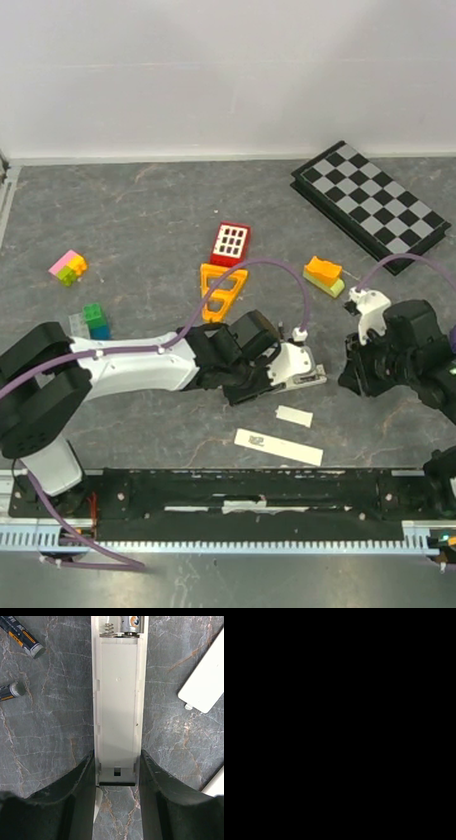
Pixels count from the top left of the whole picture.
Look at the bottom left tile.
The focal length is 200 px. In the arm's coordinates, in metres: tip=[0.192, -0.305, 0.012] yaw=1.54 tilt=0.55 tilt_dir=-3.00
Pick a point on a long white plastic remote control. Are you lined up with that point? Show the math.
Long white plastic remote control: at (118, 700)
Going straight down, the gripper lands at: (117, 753)
Gap right in the image ≈ 0.004 m
Gap up in the image ≈ 0.044 m
Image right, in the arm's axes = (cos(yaw), sin(yaw)) = (cos(1.54), sin(1.54)) = (0.031, 1.000)
Image up, in the arm's axes = (-sin(yaw), cos(yaw)) = (-1.000, 0.031)
Move = gap right × image right + gap up × image up = 0.004 × (0.031, 1.000) + 0.044 × (-1.000, 0.031) = (-0.044, 0.005) m
Target = tip + move = (0.192, -0.305) + (-0.044, 0.005) = (0.148, -0.300) m
Distance to move = √((-0.044)² + 0.005²) = 0.044 m
Lined up (within 0.02 m)? 0.044 ≥ 0.02, so no
